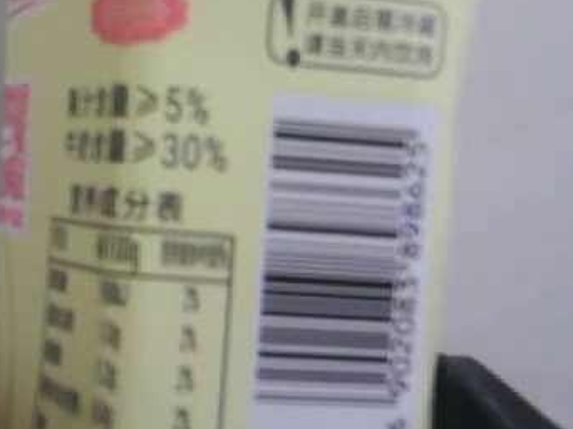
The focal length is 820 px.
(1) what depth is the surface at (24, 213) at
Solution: 9.0 centimeters
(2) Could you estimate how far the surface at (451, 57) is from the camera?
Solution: 9.0 centimeters
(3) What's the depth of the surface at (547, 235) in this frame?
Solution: 14.8 centimeters
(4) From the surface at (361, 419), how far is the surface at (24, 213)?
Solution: 4.2 centimeters
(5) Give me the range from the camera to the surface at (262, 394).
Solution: 8.3 centimeters
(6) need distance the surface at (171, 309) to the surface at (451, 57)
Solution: 4.0 centimeters
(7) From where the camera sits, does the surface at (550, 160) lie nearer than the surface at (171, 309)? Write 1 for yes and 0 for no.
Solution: 0
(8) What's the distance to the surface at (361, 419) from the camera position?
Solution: 8.7 centimeters
